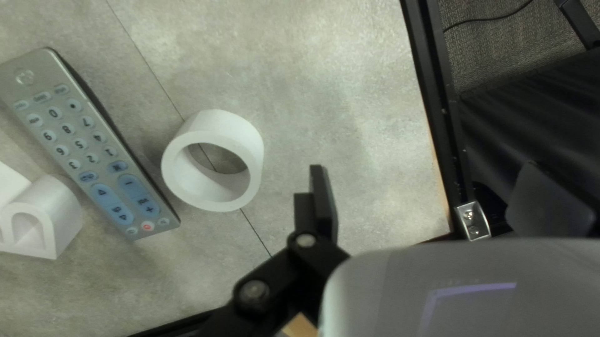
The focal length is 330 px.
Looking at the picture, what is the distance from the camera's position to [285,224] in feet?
0.980

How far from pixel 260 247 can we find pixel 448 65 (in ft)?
0.705

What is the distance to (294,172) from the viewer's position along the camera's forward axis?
0.272 meters

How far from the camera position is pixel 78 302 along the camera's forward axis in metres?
0.340

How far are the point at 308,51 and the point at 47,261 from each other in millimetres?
302

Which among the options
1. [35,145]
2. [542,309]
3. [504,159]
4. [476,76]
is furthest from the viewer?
[476,76]

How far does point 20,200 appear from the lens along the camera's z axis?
23.6cm

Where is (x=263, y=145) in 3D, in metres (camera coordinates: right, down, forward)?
(-0.026, -0.022, 0.260)

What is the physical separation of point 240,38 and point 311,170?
0.123m

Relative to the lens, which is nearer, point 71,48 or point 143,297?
point 71,48

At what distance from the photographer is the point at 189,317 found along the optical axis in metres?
0.357

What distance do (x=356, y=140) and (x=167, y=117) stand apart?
0.142m

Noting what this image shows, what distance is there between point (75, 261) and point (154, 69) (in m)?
0.205

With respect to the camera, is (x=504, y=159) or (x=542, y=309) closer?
(x=542, y=309)

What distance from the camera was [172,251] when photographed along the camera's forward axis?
310mm

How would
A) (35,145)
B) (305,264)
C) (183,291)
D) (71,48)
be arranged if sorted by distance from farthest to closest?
(183,291) > (35,145) > (71,48) > (305,264)

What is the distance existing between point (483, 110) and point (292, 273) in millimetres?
1054

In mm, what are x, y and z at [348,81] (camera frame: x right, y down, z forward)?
(36, -65, 237)

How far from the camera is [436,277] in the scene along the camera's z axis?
0.253 ft

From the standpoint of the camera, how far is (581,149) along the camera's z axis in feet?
2.233

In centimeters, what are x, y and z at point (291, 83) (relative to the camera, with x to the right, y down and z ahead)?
(-0.4, -6.3, 23.6)

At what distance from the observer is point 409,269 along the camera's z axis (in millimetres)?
80
